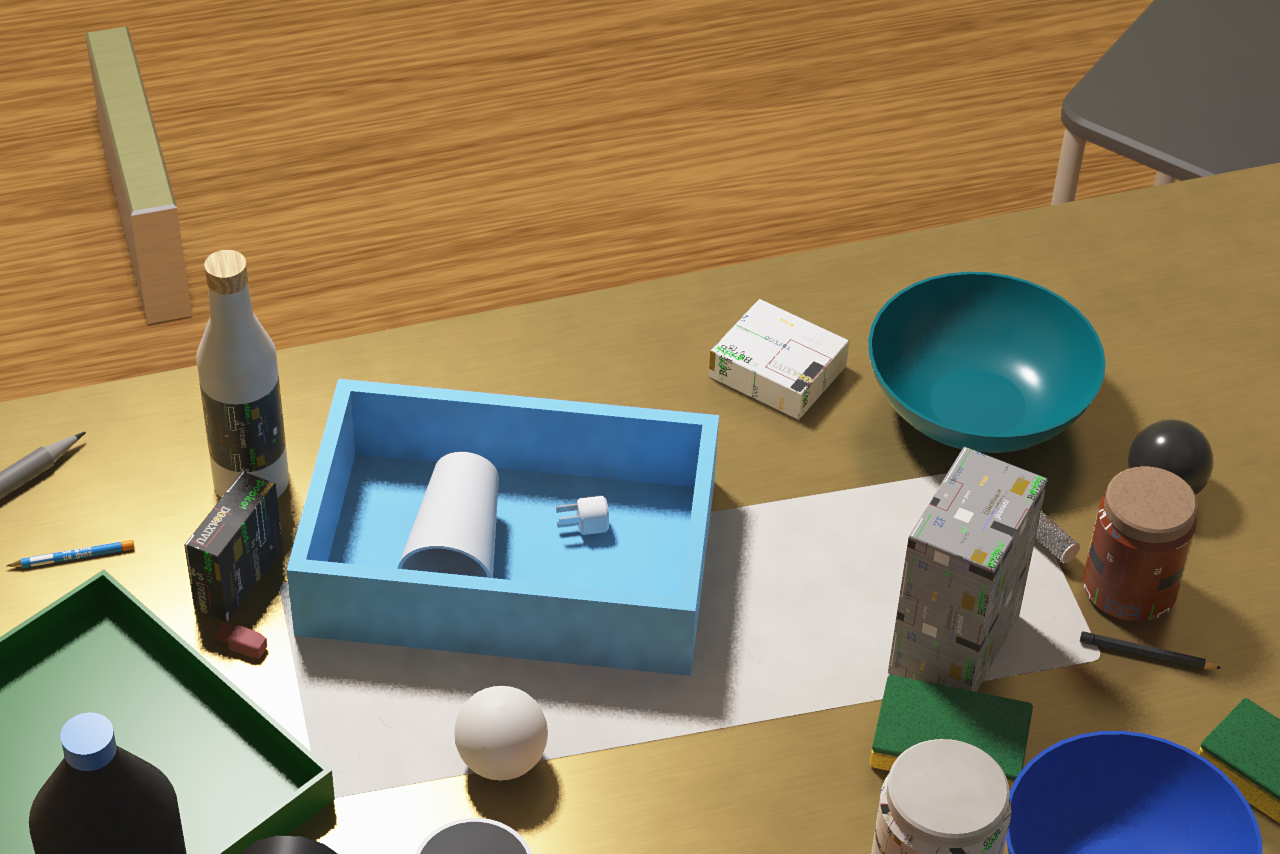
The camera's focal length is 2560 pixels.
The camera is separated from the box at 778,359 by 2.10 metres.
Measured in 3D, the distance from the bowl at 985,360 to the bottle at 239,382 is 0.63 metres.
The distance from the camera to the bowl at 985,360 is 2.15 metres.
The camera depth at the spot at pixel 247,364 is 1.91 metres.
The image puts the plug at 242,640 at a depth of 1.91 metres.
